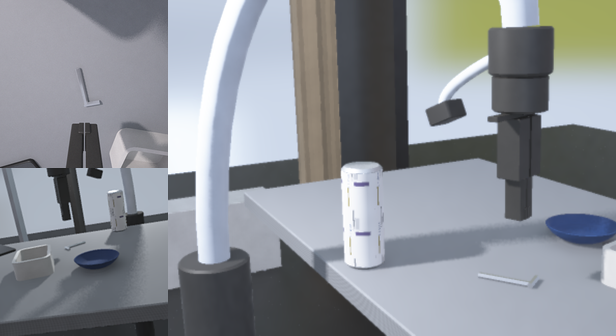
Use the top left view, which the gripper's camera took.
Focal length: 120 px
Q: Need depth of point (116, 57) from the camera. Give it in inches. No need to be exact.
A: The depth is 7 in.
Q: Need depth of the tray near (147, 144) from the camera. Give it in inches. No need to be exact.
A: The depth is 8 in.
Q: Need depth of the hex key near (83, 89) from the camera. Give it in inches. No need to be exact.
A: The depth is 8 in.
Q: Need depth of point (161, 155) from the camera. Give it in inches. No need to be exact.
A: The depth is 10 in.
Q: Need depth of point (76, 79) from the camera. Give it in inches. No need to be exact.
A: The depth is 8 in.
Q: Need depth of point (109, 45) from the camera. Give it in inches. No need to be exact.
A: The depth is 7 in.
